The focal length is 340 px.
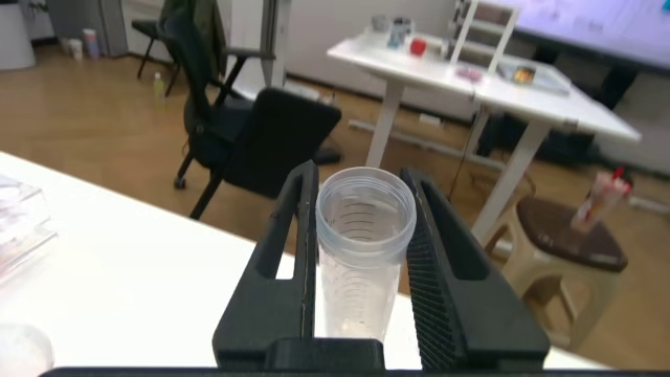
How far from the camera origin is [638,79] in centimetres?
245.8

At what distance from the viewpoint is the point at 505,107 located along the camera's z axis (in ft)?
4.056

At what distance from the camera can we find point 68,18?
8.799ft

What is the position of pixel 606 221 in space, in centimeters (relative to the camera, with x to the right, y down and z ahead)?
(168.7, 18.1, 206.7)

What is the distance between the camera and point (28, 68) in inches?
94.31

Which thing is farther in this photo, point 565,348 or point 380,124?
point 380,124

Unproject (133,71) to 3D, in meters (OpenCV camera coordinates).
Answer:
(-1.574, -0.951, 2.666)

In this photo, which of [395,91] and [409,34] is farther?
[409,34]

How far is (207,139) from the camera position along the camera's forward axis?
1.001m

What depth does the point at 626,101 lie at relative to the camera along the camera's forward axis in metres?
2.558

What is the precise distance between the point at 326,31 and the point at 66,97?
2004 mm

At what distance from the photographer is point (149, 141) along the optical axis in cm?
190.8

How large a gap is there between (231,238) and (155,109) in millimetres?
2156

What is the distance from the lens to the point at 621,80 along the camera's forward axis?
2.301 metres

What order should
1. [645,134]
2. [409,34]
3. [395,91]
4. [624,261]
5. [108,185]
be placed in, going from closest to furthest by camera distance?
[624,261], [395,91], [108,185], [409,34], [645,134]

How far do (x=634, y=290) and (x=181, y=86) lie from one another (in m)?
3.069

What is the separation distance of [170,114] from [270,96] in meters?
1.616

